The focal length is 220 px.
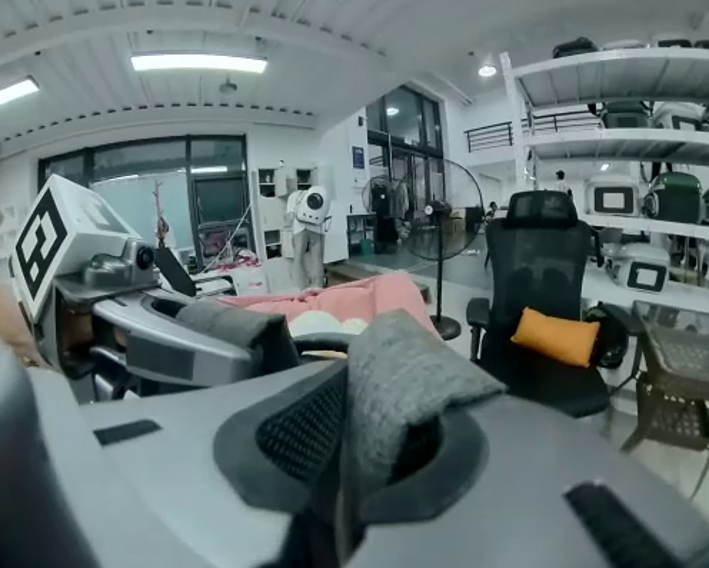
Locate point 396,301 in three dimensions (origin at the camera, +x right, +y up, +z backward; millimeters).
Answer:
(124, -52, -633)

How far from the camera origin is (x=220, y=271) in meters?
2.923

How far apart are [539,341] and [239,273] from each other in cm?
312.4

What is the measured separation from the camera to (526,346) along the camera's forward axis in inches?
33.21

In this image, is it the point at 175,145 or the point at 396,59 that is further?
the point at 175,145

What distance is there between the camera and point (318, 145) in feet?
11.423

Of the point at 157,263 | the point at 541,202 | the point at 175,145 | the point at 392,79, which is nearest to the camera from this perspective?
the point at 541,202

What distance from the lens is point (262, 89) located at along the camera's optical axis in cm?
213.1

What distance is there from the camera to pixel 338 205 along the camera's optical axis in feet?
11.815

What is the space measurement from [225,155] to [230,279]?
8.496 feet

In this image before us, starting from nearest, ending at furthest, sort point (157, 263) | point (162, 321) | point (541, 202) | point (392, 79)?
point (162, 321) → point (541, 202) → point (157, 263) → point (392, 79)

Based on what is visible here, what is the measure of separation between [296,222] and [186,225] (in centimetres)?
196.0

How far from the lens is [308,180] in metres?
3.213

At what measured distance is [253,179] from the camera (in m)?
2.786

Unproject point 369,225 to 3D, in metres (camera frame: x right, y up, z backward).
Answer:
(0.318, 1.231, -4.417)

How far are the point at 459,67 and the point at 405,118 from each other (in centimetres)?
222.0

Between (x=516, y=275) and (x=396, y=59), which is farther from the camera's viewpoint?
(x=396, y=59)

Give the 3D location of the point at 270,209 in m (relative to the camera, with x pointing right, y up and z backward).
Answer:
(-1.228, 1.061, -2.908)

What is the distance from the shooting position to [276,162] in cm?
316.5

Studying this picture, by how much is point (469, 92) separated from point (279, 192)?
7425mm

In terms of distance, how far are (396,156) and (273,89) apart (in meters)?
3.524

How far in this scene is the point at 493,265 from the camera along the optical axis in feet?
3.165
